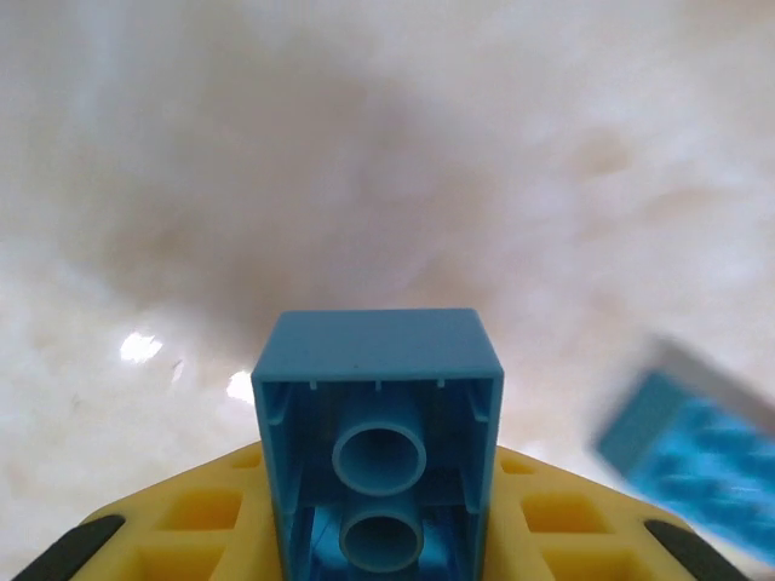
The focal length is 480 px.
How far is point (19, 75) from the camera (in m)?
0.105
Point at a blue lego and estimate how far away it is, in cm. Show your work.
Pixel: (378, 402)
Edges: (263, 444), (494, 444)
Size in pixels = 494 - 263 = 231 px
Real size ~ 3.0 cm
Depth = focal length * real size / size in pixels = 480 * 3.0 / 231 = 6.2 cm
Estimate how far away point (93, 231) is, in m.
0.115
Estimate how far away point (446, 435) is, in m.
0.069
